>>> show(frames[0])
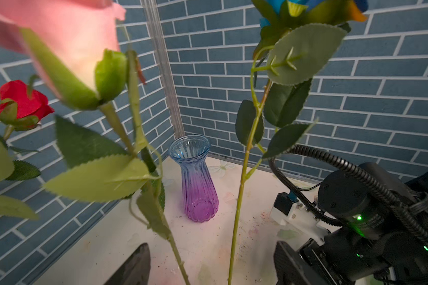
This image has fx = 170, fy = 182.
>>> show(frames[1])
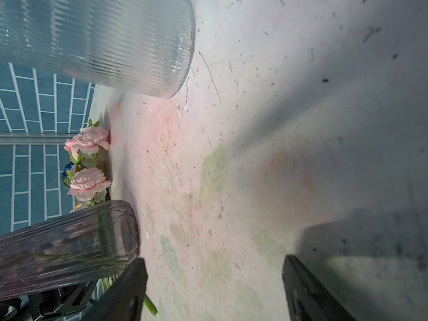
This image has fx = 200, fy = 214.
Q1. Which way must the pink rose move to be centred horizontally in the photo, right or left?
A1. Right

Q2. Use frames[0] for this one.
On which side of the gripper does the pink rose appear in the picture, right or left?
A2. Left

